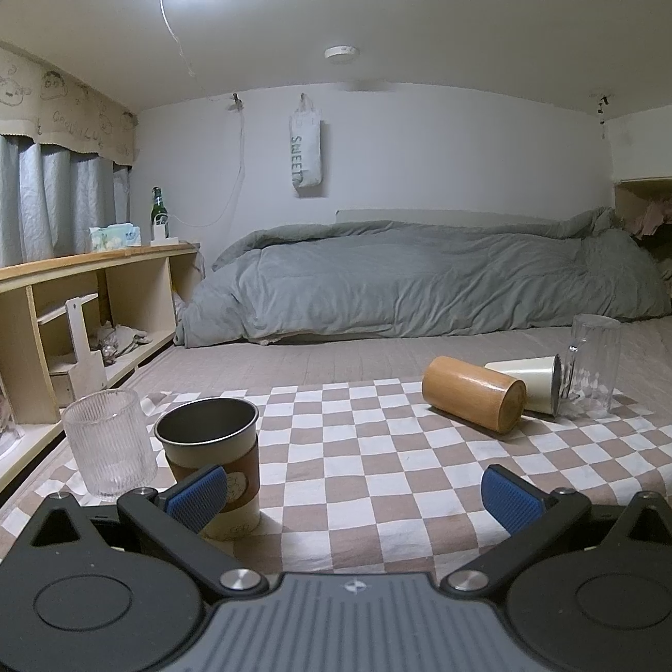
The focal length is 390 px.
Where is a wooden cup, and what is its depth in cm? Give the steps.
Pixel: (479, 395)
Edge pixels: (464, 418), (482, 367)
Size in pixels = sqrt((482 - 464)^2 + (418 - 367)^2) = 54 px
Real size: about 6.7 cm
Depth = focal length * real size / size in pixels = 390 * 6.7 / 54 = 48.4 cm
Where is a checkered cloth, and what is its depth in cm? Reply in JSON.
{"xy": [370, 482], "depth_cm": 37.5}
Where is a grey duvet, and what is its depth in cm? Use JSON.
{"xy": [368, 278], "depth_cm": 117.8}
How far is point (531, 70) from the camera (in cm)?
102.1
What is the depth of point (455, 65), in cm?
108.5
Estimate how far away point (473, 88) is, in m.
1.28
